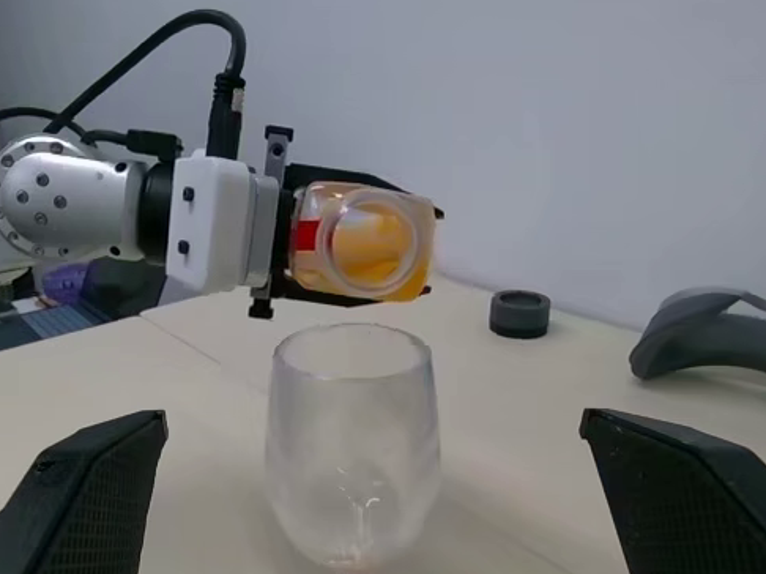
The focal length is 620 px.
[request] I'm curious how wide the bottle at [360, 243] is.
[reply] That'd be about 5.7 centimeters.
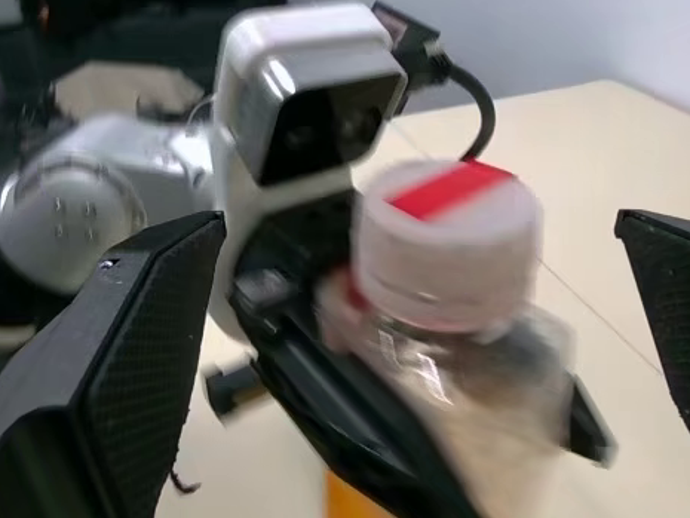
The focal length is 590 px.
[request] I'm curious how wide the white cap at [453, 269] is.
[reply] That'd be about 3.6 centimeters.
